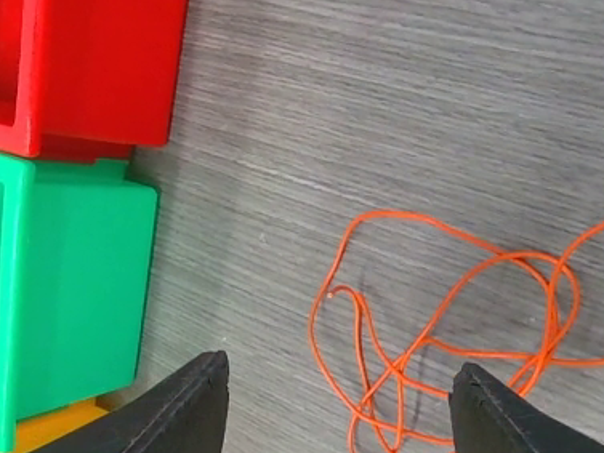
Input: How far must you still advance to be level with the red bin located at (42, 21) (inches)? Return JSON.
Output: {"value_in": 5.1}
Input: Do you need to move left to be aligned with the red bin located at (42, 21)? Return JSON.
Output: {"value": true}
